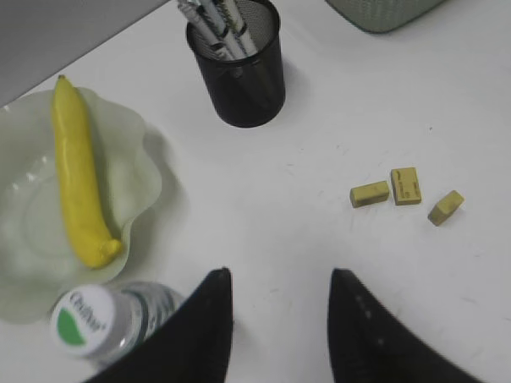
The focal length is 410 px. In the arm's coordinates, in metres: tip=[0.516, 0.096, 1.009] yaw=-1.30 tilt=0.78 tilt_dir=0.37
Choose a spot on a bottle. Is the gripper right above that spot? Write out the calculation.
Bottle: at (99, 321)
Going straight down, the gripper lands at: (301, 347)
Offset right in the picture ≈ -0.087 m
Offset up in the picture ≈ 0.003 m
Picture right, in the arm's axes = (cos(yaw), sin(yaw)) = (cos(-1.30), sin(-1.30)) = (0.267, -0.964)
Picture up, in the arm's axes = (-sin(yaw), cos(yaw)) = (0.964, 0.267)
Move = offset right · picture right + offset up · picture up = -0.087 · (0.267, -0.964) + 0.003 · (0.964, 0.267) = (-0.020, 0.085) m
New position = tip + move = (0.516, 0.096) + (-0.020, 0.085) = (0.496, 0.181) m
Length of the move = √((-0.020)² + 0.085²) = 0.087 m
Lined up (within 0.02 m)? 0.087 ≥ 0.02, so no
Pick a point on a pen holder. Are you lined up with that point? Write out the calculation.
Pen holder: at (246, 88)
Going straight down, the gripper lands at: (301, 347)
Offset right in the picture ≈ -0.044 m
Offset up in the picture ≈ 0.216 m
Picture right, in the arm's axes = (cos(yaw), sin(yaw)) = (cos(-1.30), sin(-1.30)) = (0.267, -0.964)
Picture up, in the arm's axes = (-sin(yaw), cos(yaw)) = (0.964, 0.267)
Move = offset right · picture right + offset up · picture up = -0.044 · (0.267, -0.964) + 0.216 · (0.964, 0.267) = (0.196, 0.100) m
New position = tip + move = (0.516, 0.096) + (0.196, 0.100) = (0.712, 0.196) m
Length of the move = √(0.196² + 0.100²) = 0.220 m
Lined up (within 0.02 m)? 0.220 ≥ 0.02, so no
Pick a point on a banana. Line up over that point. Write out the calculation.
Banana: at (92, 241)
Going straight down, the gripper lands at: (301, 347)
Offset right in the picture ≈ -0.169 m
Offset up in the picture ≈ 0.078 m
Picture right, in the arm's axes = (cos(yaw), sin(yaw)) = (cos(-1.30), sin(-1.30)) = (0.267, -0.964)
Picture up, in the arm's axes = (-sin(yaw), cos(yaw)) = (0.964, 0.267)
Move = offset right · picture right + offset up · picture up = -0.169 · (0.267, -0.964) + 0.078 · (0.964, 0.267) = (0.030, 0.184) m
New position = tip + move = (0.516, 0.096) + (0.030, 0.184) = (0.546, 0.280) m
Length of the move = √(0.030² + 0.184²) = 0.186 m
Already lined up (within 0.02 m)? 0.186 ≥ 0.02, so no
